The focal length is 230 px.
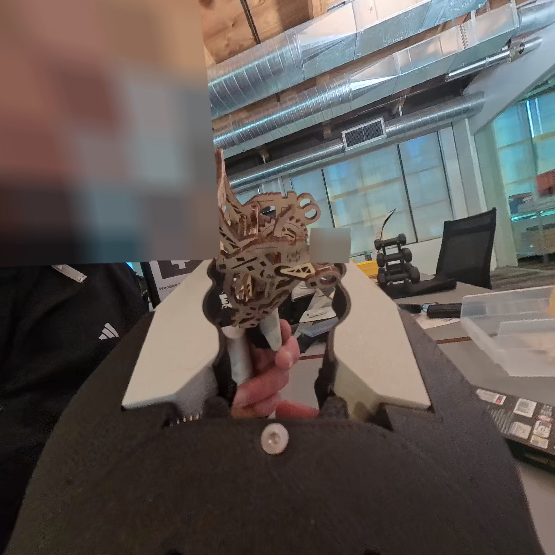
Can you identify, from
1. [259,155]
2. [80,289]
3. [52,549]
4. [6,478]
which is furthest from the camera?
[259,155]

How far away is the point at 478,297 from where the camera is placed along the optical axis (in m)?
0.564

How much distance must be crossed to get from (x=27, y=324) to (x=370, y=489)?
0.287 m

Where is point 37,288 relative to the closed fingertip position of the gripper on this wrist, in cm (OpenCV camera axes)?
(-22.9, 2.6, 6.9)

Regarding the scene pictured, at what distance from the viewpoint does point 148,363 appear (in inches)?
2.72

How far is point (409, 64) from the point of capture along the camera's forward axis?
104.49 inches

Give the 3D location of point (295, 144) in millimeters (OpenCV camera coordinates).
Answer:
(356, -2657, 4668)

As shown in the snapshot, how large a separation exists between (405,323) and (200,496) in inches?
3.03

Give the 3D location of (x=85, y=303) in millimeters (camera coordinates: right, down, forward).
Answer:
(-208, 28, 253)

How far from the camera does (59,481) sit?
4.6cm

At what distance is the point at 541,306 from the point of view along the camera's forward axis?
1.709 ft

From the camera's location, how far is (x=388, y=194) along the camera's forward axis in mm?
4803

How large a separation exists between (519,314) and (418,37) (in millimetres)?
3859

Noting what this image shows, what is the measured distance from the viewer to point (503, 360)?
408 millimetres

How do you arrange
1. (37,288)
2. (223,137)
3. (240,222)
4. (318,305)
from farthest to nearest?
(223,137)
(318,305)
(37,288)
(240,222)

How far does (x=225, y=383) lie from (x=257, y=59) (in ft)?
9.974

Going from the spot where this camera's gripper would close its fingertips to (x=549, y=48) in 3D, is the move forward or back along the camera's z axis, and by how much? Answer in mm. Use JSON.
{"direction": "forward", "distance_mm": 2442}

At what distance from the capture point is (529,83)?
2.905m

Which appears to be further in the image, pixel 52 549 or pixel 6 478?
pixel 6 478

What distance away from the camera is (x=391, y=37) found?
2247 millimetres

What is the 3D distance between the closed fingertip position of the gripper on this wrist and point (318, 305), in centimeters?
102.9

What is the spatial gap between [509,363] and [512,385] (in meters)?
0.036

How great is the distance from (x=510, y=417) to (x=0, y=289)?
569 millimetres

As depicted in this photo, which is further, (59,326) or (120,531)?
(59,326)

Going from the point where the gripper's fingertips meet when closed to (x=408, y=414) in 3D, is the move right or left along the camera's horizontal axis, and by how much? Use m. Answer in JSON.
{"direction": "right", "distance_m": 0.032}

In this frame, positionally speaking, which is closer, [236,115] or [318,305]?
[318,305]

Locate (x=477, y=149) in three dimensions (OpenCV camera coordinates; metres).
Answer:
(3.560, -2.285, 4.141)
